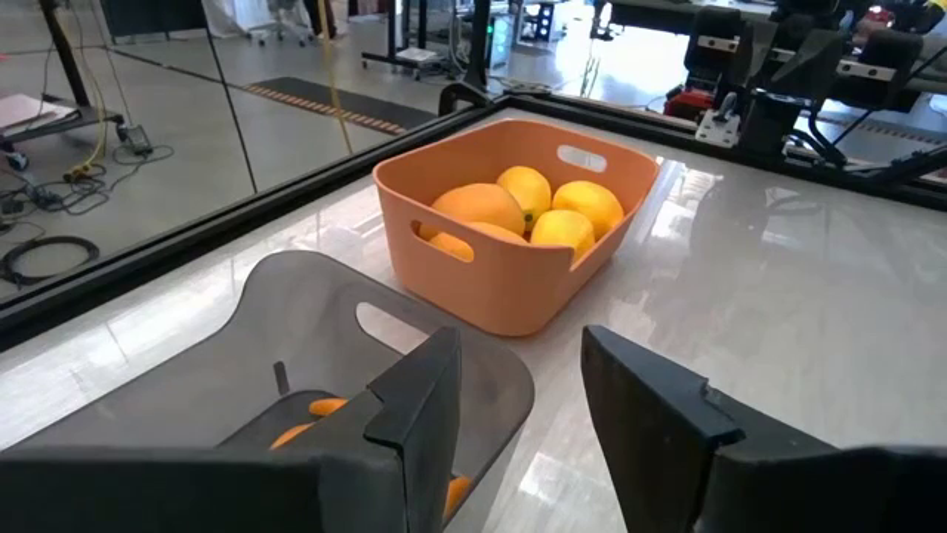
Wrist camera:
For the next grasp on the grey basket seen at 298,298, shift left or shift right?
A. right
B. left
B

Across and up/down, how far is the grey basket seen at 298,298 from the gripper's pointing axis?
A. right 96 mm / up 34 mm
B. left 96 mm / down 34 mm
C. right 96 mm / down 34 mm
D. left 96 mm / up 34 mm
B

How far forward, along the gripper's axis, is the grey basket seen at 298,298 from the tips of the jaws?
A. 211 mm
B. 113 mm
B

